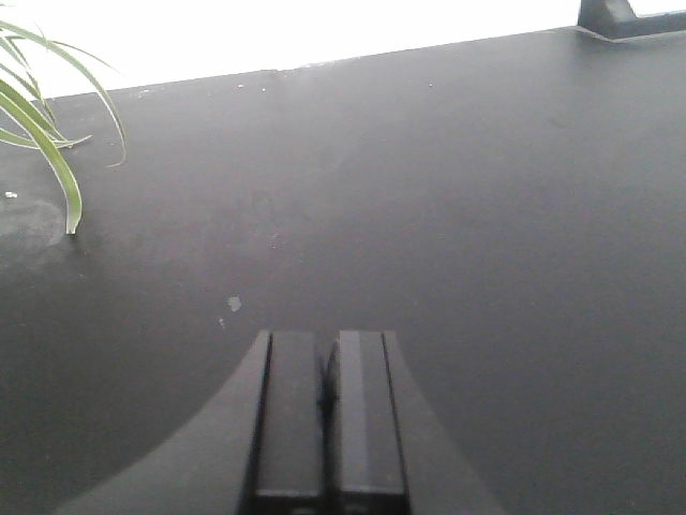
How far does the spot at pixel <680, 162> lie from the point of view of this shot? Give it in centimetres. Around 45.7 centimetres.
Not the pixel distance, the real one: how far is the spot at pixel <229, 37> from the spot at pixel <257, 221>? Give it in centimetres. Around 43.1 centimetres.
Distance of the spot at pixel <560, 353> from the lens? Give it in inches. Around 11.3 inches.
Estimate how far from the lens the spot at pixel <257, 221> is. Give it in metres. Around 0.443 metres.
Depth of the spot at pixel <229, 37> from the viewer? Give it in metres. Around 0.766 metres.
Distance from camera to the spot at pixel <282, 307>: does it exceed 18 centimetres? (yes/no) Yes.
